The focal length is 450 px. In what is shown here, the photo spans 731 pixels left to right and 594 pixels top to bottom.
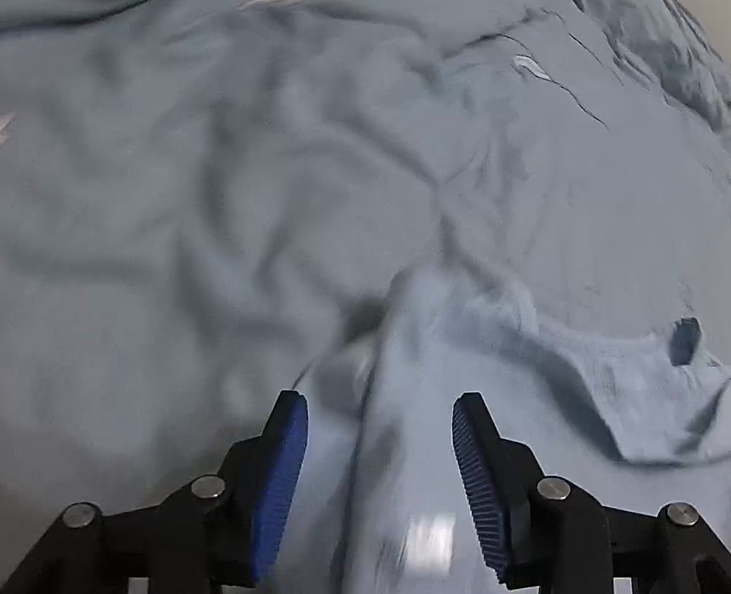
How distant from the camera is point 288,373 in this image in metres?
0.156

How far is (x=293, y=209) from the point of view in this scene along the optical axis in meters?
0.171

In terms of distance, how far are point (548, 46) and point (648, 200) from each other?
0.177 m

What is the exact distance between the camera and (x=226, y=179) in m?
0.176

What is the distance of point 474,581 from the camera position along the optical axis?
158 millimetres

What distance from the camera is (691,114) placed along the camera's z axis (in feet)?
1.717

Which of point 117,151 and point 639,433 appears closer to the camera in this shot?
point 117,151

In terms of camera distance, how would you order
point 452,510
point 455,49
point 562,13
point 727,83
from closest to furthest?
1. point 452,510
2. point 455,49
3. point 562,13
4. point 727,83

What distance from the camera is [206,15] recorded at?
201 millimetres

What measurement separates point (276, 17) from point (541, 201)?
0.616ft

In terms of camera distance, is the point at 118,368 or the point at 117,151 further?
the point at 117,151

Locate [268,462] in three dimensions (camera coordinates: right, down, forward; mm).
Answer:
(-20, 34, 87)

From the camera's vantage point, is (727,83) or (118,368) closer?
(118,368)

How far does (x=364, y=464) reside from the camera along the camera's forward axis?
0.143m

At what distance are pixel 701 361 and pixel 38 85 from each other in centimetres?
42.4

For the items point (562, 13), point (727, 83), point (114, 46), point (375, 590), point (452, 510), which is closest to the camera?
point (375, 590)

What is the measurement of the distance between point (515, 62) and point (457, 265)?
213 mm

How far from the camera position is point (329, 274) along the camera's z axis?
168 mm

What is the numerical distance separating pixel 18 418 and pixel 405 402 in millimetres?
146

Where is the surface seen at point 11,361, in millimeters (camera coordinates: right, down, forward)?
(-134, 26, 129)

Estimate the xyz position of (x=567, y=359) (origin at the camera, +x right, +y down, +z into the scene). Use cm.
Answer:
(8.9, 2.8, 18.1)

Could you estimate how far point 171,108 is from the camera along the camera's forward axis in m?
0.187

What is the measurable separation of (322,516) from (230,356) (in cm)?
6.6
